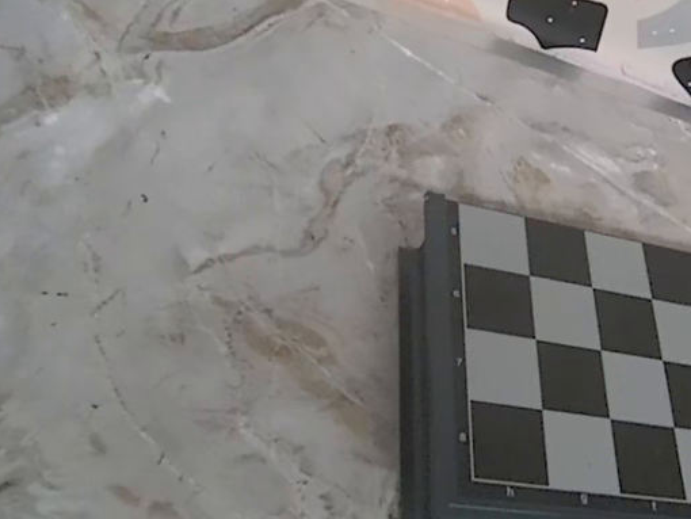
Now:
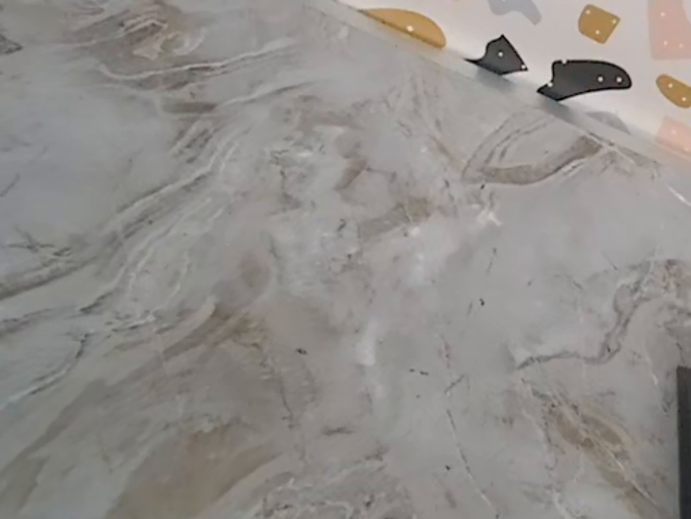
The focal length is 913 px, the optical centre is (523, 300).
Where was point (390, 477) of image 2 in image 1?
[13, 429]
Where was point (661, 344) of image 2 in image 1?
[379, 225]
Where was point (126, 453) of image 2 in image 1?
out of view
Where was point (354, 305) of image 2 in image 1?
out of view
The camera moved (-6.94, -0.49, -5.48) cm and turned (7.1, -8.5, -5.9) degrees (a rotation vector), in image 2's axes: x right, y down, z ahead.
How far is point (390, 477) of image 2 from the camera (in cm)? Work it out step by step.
In image 1: (13, 429)
Lens distortion: small, but non-square pixels can throw off triangulation
Estimated depth ~ 35.4 cm
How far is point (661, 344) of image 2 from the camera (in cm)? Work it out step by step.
In image 1: (379, 225)
Lens distortion: small
Without the rotation = (379, 225) rotated by (-7.1, 8.5, 5.9) degrees = (518, 331)
Disparity in x = 518 - 661 = -143 px
Pixels from centre = 518 - 523 = -5 px
Depth = (focal length * move right - pixels from centre * move ahead) / disparity = (913 * (-6.94) - (-5) * (-5.48)) / (-143) = (-6336.22 - 27.4) / (-143) = -6363.62 / (-143) = 44.5 cm
